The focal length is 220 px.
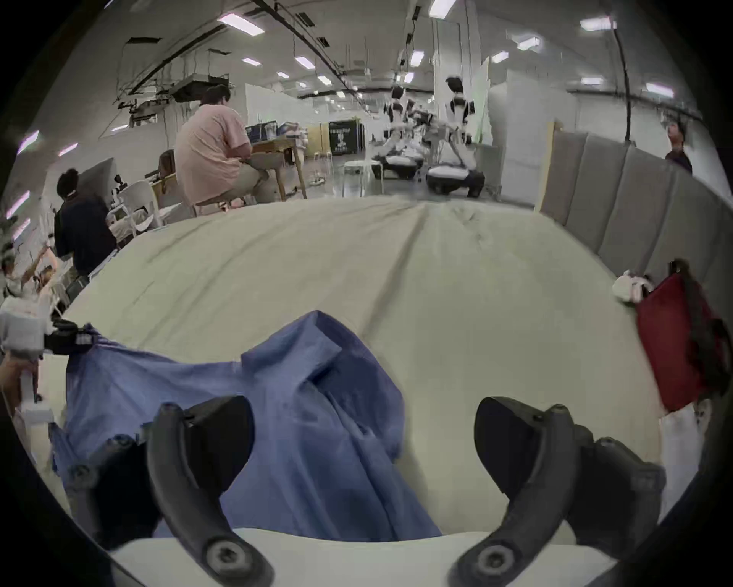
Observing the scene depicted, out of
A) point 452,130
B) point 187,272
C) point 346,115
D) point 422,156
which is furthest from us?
point 346,115

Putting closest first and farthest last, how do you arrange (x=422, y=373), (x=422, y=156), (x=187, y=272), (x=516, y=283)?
(x=422, y=373) < (x=516, y=283) < (x=187, y=272) < (x=422, y=156)

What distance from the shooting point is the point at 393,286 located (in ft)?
0.988

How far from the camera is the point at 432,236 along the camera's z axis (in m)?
0.419

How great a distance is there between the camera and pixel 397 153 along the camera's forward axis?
3.135 m

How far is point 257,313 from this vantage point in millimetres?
266

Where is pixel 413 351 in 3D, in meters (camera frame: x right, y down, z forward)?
(0.049, 0.060, 0.217)

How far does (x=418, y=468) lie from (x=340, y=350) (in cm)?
11.8

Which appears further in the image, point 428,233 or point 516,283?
point 428,233

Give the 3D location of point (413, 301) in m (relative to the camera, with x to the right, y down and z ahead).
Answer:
(0.060, 0.010, 0.275)

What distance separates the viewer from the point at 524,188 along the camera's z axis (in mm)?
2036

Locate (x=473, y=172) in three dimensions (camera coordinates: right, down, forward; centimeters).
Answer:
(123.3, -139.7, 206.3)

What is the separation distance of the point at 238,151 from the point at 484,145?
9.615ft

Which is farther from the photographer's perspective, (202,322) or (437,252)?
(437,252)

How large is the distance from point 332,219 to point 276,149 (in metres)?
1.381

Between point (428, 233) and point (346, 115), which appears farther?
point (346, 115)

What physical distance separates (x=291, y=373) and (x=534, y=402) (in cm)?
23.4

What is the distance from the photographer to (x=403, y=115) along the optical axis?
2391 mm

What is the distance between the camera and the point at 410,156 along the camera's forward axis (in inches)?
119.21

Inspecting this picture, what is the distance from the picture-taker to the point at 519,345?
0.210 m

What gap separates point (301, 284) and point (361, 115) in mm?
7465

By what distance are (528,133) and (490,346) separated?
2.914 m

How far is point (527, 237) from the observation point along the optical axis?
0.430 metres
